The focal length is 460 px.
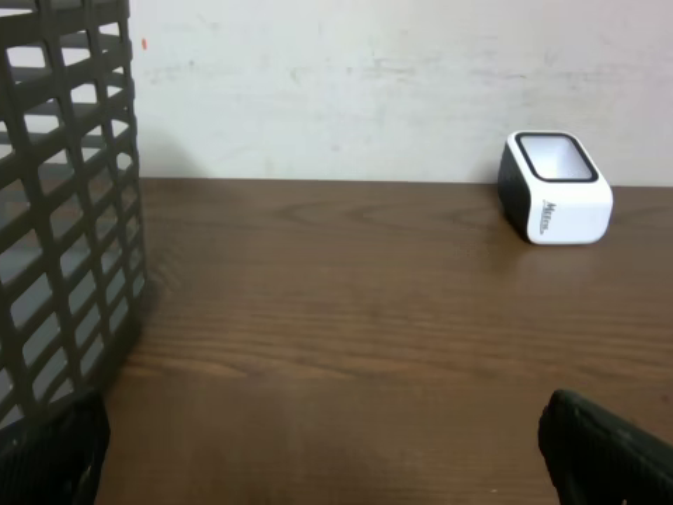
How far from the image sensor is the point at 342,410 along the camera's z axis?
0.985 ft

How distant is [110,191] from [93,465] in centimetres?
21.1

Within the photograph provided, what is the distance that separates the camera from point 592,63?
0.554 meters

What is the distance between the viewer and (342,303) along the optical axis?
0.395 metres

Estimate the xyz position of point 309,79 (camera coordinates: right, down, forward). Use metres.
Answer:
(-0.034, -0.211, 0.554)

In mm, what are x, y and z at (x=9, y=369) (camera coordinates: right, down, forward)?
(-140, 50, 189)

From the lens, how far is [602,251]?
0.485 m

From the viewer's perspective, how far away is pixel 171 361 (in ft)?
1.085

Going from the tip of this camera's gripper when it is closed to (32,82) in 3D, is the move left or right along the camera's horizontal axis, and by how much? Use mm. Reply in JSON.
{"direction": "left", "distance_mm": 124}

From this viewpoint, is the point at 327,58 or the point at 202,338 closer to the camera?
the point at 202,338

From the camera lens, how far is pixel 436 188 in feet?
2.001

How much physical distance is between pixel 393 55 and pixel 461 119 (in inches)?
4.75

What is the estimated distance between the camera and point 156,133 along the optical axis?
583 mm

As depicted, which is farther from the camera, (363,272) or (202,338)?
(363,272)

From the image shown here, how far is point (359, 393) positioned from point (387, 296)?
0.115 meters

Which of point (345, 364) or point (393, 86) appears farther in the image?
point (393, 86)

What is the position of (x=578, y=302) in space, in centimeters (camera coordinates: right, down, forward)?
(21.5, 4.4, 40.9)

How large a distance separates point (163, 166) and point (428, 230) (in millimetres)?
360

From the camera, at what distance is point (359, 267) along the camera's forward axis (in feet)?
1.461

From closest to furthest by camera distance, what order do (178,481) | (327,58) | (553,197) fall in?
(178,481), (553,197), (327,58)

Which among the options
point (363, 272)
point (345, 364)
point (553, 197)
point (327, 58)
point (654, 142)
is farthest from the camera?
point (654, 142)

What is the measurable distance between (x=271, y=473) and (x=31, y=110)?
0.222 meters

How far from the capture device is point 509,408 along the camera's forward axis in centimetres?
30.6

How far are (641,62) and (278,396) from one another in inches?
22.73

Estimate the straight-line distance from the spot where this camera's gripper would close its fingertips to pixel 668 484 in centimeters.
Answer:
5.9

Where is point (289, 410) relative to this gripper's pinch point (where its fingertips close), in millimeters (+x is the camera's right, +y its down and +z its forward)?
(-27, 70, 203)

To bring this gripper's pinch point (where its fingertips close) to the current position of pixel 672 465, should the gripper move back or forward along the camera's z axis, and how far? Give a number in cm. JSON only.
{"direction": "back", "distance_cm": 3.0}
